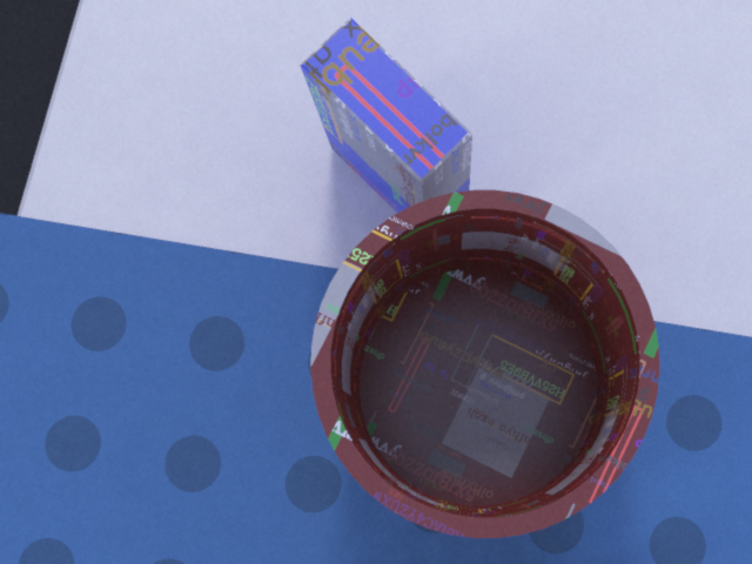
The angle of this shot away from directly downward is 10°.
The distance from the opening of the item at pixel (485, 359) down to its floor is 8.5cm.
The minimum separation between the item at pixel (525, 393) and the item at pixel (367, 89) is 0.6cm.
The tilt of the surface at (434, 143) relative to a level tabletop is 0°.
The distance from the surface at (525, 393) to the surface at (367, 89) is 11.6cm.
